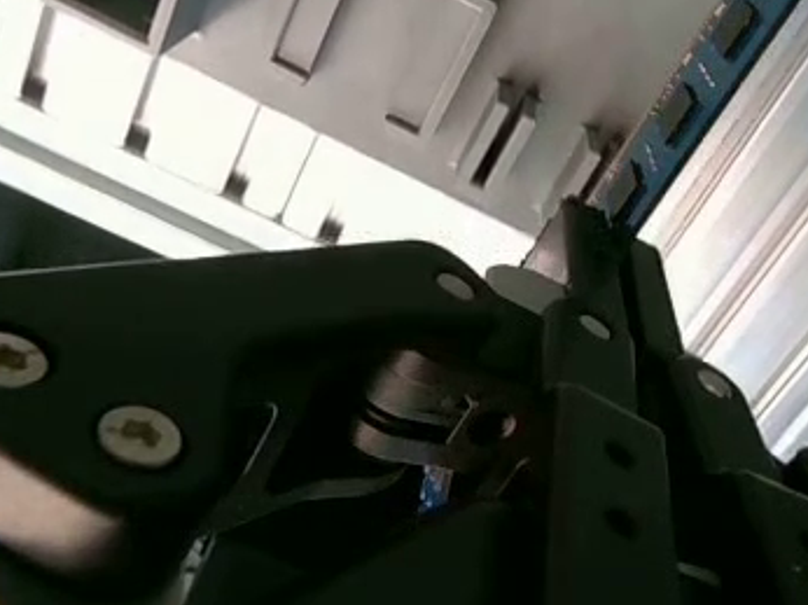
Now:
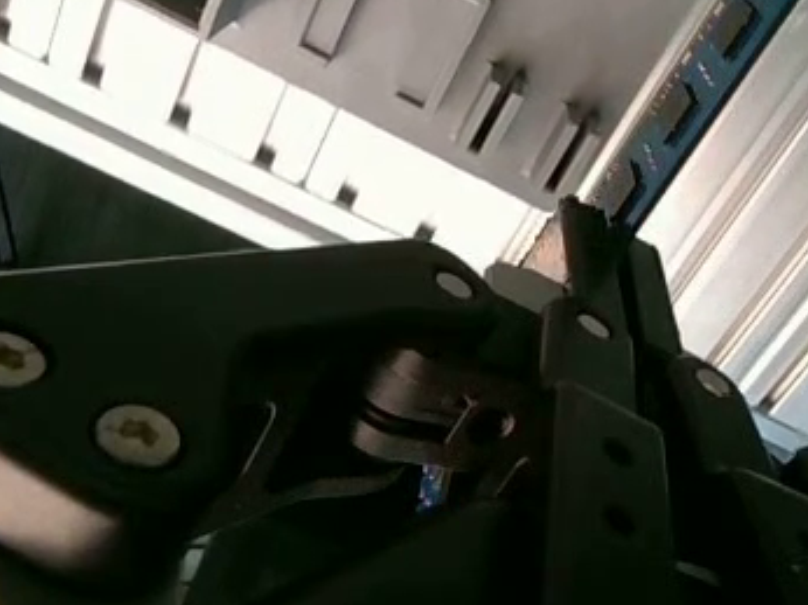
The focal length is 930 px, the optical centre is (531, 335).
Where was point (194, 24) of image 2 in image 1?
[142, 35]
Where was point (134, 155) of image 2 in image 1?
[84, 185]
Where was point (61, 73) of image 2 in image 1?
out of view
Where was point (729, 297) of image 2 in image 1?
[773, 342]
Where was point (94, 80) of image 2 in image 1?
[35, 100]
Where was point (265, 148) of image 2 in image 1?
[235, 177]
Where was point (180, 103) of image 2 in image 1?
[137, 127]
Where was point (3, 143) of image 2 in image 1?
out of view
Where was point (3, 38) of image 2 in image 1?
out of view
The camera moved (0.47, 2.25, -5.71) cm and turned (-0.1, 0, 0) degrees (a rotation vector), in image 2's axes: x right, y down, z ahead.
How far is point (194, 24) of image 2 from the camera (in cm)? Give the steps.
Match in image 1: (142, 35)
Lens distortion: small
Corrected for the turn = (142, 35) rotated by (0.1, 0, 0) degrees = (142, 33)
Parallax in x = 142 − 194 = -52 px
Pixels from centre = 142 − 531 = -389 px
Depth = (focal length × move right − pixels from centre × move ahead) / parallax = (930 × 0.47 − (-389) × (-5.71)) / (-52) = (437.1 − 2221.19) / (-52) = -1784.09 / (-52) = 34.3 cm
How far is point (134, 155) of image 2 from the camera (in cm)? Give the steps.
Match in image 1: (84, 185)
Lens distortion: small
Corrected for the turn = (84, 185) rotated by (0.1, 0, 0) degrees = (84, 183)
Parallax in x = 84 − 134 = -50 px
Pixels from centre = 84 − 531 = -447 px
Depth = (focal length × move right − pixels from centre × move ahead) / parallax = (930 × 0.47 − (-447) × (-5.71)) / (-50) = (437.1 − 2552.37) / (-50) = -2115.27 / (-50) = 42.3 cm
